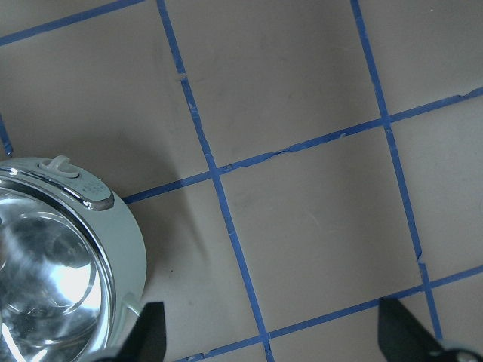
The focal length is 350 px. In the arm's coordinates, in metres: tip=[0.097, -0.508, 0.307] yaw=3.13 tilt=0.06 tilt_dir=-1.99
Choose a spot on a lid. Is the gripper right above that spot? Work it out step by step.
Lid: at (54, 296)
Going straight down, the gripper lands at: (247, 216)
Offset right in the picture ≈ -0.239 m
Offset up in the picture ≈ -0.089 m
Picture right, in the arm's axes = (cos(yaw), sin(yaw)) = (cos(3.13), sin(3.13)) = (-1.000, 0.012)
Picture up, in the arm's axes = (-sin(yaw), cos(yaw)) = (-0.012, -1.000)
Move = offset right · picture right + offset up · picture up = -0.239 · (-1.000, 0.012) + (-0.089) · (-0.012, -1.000) = (0.240, 0.086) m
Target = tip + move = (0.097, -0.508) + (0.240, 0.086) = (0.337, -0.422) m
Length of the move = √(0.240² + 0.086²) = 0.255 m
Lined up (within 0.02 m)? 0.255 ≥ 0.02, so no
